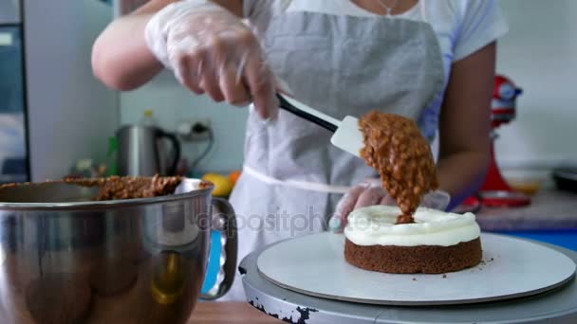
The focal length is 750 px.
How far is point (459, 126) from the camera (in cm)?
135.1
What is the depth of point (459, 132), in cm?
135.4
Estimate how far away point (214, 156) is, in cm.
223.3
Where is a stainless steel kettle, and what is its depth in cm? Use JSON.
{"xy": [146, 151], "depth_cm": 203.9}
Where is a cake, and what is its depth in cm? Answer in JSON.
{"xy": [412, 241], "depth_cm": 96.5}
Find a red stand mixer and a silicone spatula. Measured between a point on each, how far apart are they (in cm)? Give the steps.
Red stand mixer: pixel (493, 174), depth ≈ 184.7 cm
Silicone spatula: pixel (332, 124), depth ≈ 102.4 cm
Difference in the image plane ≈ 45.3 cm
Depth difference = 184.7 - 102.4 = 82.3 cm
Distance = √(difference in the image plane² + depth difference²) = √(45.3² + 82.3²) = 93.9 cm
